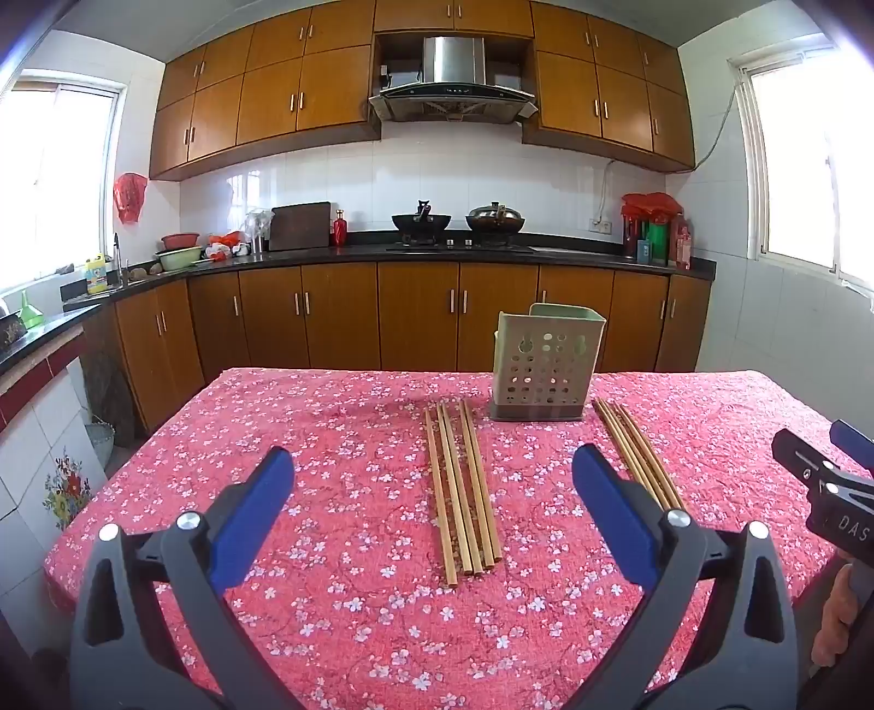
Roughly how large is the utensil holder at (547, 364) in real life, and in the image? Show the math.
True span ≈ 15.9 cm
Opposite edges: (544, 421), (552, 303)
Apparent span = √((552 - 544)² + (421 - 303)²) = 118 px
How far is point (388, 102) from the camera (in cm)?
141.2
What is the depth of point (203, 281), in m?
1.527
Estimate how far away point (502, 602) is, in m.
0.192
